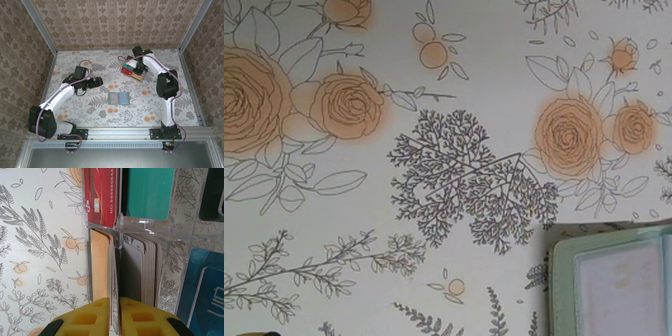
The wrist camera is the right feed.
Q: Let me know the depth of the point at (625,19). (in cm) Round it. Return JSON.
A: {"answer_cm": 25}
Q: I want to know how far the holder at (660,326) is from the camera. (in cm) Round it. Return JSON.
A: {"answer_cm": 25}
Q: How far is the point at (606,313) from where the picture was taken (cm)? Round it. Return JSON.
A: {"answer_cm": 24}
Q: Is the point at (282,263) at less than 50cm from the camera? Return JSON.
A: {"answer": true}
